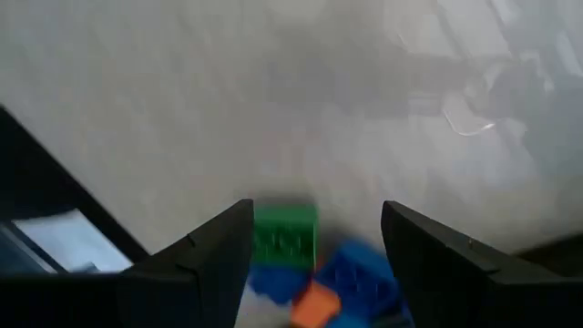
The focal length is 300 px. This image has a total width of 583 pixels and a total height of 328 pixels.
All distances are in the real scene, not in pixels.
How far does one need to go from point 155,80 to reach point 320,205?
126 mm

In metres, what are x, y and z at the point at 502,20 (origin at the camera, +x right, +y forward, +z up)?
(0.095, 0.131, 0.064)

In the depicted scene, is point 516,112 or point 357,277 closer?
point 516,112

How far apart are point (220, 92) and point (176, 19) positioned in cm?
4.4

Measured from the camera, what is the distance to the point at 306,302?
18.4 cm

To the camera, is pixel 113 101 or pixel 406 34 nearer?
pixel 406 34

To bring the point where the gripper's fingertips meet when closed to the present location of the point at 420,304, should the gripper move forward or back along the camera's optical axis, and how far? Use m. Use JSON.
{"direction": "back", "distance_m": 0.025}

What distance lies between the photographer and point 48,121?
8.05 inches

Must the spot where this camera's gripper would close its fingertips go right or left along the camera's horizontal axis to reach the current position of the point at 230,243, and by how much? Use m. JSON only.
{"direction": "left", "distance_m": 0.026}

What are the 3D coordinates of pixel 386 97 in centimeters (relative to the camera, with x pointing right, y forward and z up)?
(5.0, 15.5, 3.4)

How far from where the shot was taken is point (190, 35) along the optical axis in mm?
160

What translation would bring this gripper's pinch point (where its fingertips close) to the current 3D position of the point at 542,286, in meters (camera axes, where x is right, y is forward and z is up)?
(0.029, -0.063, -0.001)

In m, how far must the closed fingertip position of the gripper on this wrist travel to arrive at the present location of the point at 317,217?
0.069

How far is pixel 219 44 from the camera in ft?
0.523

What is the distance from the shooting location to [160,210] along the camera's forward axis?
217 millimetres

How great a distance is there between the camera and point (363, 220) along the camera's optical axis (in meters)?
0.188

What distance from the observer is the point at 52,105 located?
19.8 cm

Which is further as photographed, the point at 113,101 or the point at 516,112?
the point at 113,101

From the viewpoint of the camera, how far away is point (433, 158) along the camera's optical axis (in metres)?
0.163

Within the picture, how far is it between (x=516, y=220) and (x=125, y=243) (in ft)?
0.913

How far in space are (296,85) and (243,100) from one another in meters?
0.032

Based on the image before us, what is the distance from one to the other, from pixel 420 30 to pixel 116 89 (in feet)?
0.581

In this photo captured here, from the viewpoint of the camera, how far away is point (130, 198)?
8.61 inches

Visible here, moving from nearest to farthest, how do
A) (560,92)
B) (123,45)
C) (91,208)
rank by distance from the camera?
(560,92) → (123,45) → (91,208)

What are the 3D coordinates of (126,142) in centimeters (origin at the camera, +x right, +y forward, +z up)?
(-11.1, 19.8, 1.4)

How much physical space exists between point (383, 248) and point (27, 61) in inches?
10.24

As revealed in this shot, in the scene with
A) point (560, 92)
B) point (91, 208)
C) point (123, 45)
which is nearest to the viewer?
point (560, 92)
